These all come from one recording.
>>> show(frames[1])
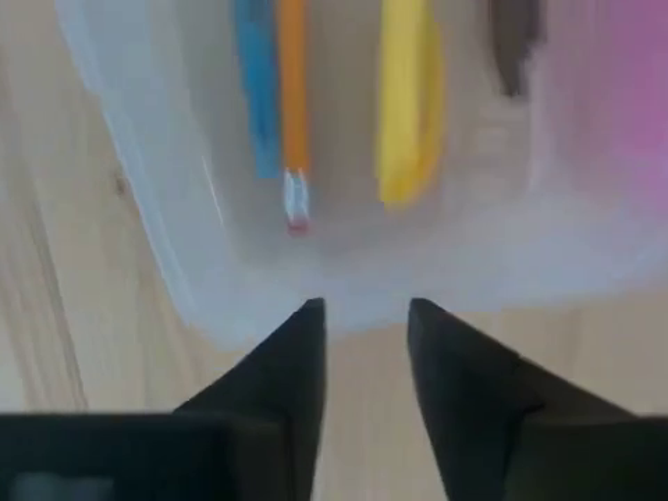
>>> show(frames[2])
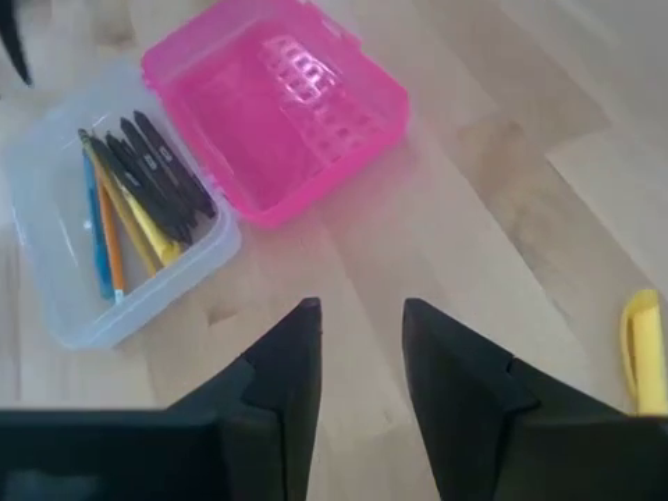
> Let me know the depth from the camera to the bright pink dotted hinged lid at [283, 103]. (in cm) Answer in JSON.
{"estimate_cm": 34.7}
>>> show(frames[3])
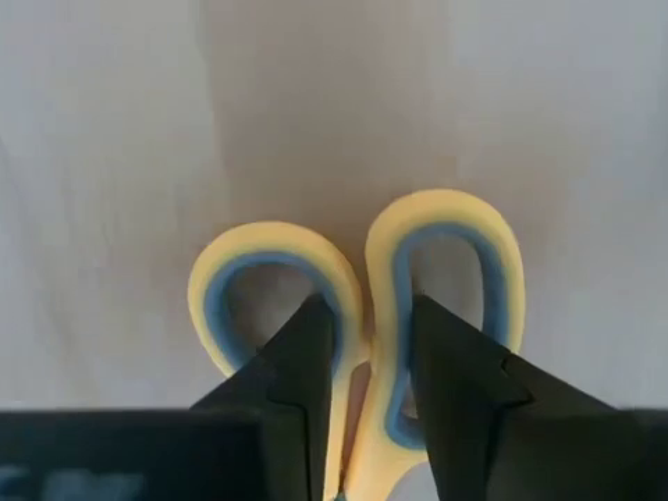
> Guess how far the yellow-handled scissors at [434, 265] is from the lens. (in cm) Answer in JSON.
{"estimate_cm": 10.5}
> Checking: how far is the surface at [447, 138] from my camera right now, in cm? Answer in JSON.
{"estimate_cm": 9.5}
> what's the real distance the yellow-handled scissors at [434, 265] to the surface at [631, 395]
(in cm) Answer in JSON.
{"estimate_cm": 7.0}
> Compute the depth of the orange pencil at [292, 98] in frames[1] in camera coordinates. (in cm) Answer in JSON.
{"estimate_cm": 12.8}
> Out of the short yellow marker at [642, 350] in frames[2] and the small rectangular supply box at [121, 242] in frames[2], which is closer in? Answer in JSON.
{"estimate": "short yellow marker"}
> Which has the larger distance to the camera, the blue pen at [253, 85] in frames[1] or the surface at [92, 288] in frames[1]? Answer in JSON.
{"estimate": "surface at [92, 288] in frames[1]"}
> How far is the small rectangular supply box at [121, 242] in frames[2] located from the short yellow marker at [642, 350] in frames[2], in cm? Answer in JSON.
{"estimate_cm": 32.7}
